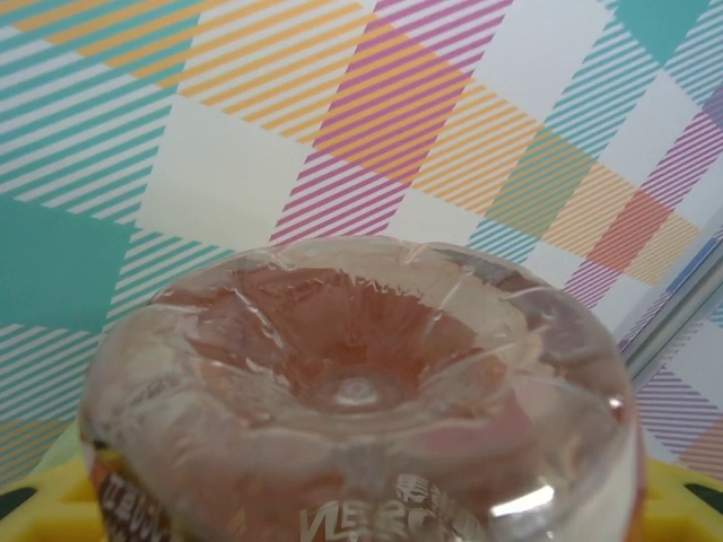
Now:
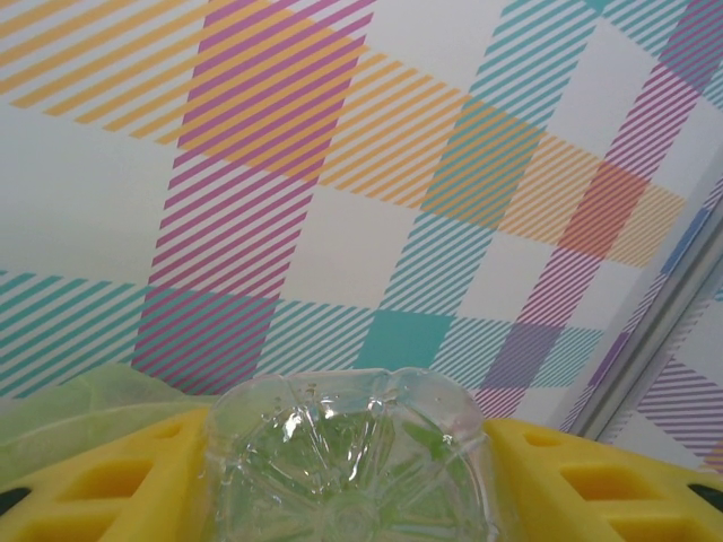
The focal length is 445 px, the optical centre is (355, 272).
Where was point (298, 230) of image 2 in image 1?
[386, 224]
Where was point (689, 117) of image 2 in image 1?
[717, 159]
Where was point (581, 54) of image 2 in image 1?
[639, 99]
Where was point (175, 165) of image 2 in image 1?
[306, 161]
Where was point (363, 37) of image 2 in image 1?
[471, 71]
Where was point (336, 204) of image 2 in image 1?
[420, 205]
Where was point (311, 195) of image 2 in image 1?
[402, 196]
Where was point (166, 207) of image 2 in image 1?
[292, 194]
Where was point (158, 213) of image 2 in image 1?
[285, 199]
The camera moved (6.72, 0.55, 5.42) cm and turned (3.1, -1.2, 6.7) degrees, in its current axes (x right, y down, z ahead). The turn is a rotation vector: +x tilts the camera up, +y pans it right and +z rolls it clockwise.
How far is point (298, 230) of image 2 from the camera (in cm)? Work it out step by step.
Same point in image 1: (386, 224)
Lens distortion: small
Corrected for the turn = (386, 224) rotated by (-3.1, 1.2, -6.7) degrees = (391, 244)
Shift in x = 391 − 298 = 93 px
Pixels from centre = 391 − 355 = 36 px
Depth = (focal length × move right − pixels from centre × move ahead) ÷ shift = (445 × 6.72 − 36 × 5.42) ÷ 93 = (2990.4 − 195.12) ÷ 93 = 2795.28 ÷ 93 = 30.1 cm
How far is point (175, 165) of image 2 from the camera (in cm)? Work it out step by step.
Same point in image 1: (306, 161)
Lens distortion: small
Corrected for the turn = (306, 161) rotated by (-3.1, 1.2, -6.7) degrees = (305, 192)
Shift in x = 305 − 175 = 130 px
Pixels from centre = 305 − 355 = -50 px
Depth = (focal length × move right − pixels from centre × move ahead) ÷ shift = (445 × 6.72 − (-50) × 5.42) ÷ 130 = (2990.4 − (-271)) ÷ 130 = 3261.4 ÷ 130 = 25.1 cm
